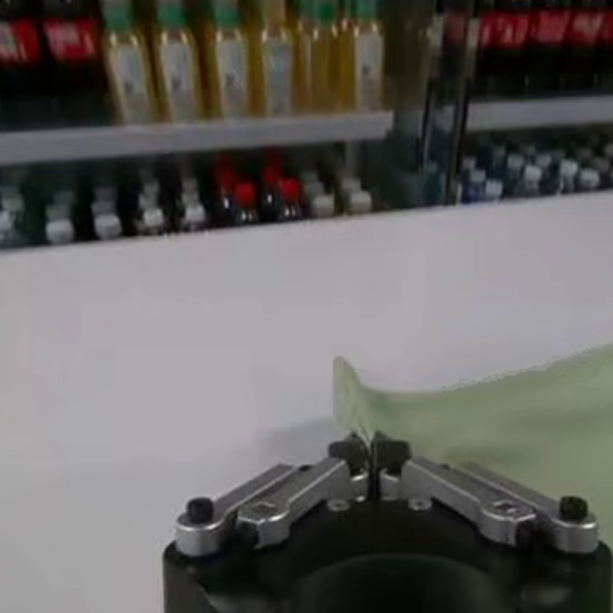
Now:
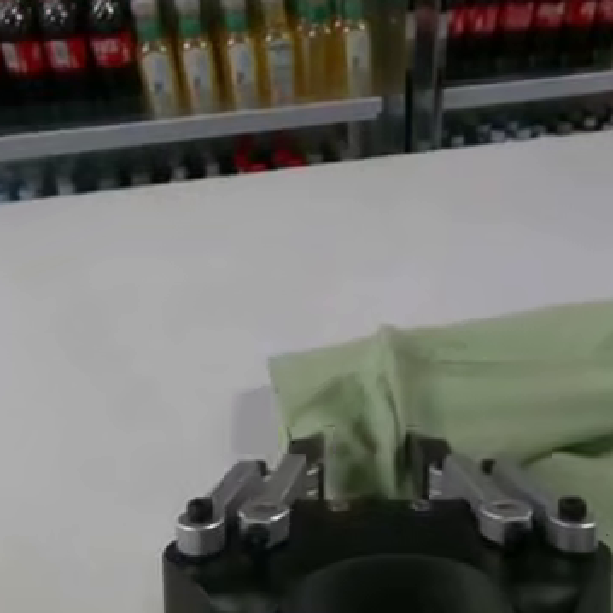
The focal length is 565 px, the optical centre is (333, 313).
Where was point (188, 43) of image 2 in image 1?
[166, 36]
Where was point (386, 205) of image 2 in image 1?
[458, 295]
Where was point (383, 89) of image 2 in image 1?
[396, 103]
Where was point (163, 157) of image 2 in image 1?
[132, 167]
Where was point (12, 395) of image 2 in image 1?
out of view
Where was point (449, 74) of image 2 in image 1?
[470, 89]
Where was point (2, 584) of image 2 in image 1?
out of view
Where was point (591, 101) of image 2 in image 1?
out of view
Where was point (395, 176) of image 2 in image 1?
[457, 243]
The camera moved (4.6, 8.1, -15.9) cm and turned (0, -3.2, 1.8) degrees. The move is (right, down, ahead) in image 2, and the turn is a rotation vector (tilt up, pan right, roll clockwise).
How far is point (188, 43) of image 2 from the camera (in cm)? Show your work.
Same point in image 1: (166, 36)
Lens distortion: small
With the camera's turn undone = (166, 36) rotated by (0, 3.2, -1.8) degrees = (191, 45)
Shift in x = 191 - 188 = 3 px, too small to triangulate
Depth: about 96.6 cm
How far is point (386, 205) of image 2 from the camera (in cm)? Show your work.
Same point in image 1: (458, 295)
Lens distortion: small
With the camera's turn undone = (458, 295) rotated by (0, 3.2, -1.8) degrees = (491, 290)
Shift in x = 491 - 386 = 105 px
Pixels from centre = 491 - 333 = 158 px
Depth = (focal length * move right - pixels from centre * move ahead) / shift = (565 * 4.6 - 158 * (-15.9)) / 105 = (2599 - (-2512.2)) / 105 = 5111.2 / 105 = 48.7 cm
